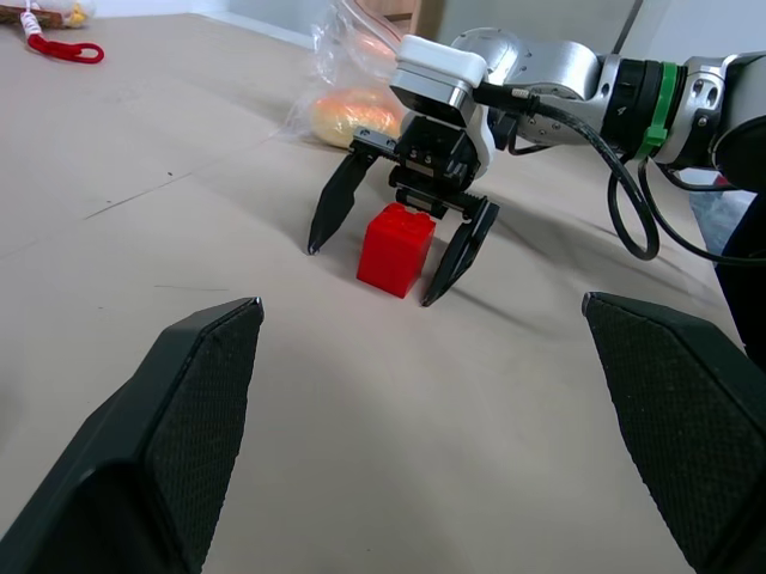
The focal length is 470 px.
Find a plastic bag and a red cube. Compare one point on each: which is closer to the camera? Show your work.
Plastic bag: at (347, 96), depth ≈ 42.3 cm
Red cube: at (397, 239), depth ≈ 25.3 cm
Depths: 25.3 < 42.3
Closer to the camera: red cube
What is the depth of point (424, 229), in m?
0.261
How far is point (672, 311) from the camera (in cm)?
8.2
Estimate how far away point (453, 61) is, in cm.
23.3
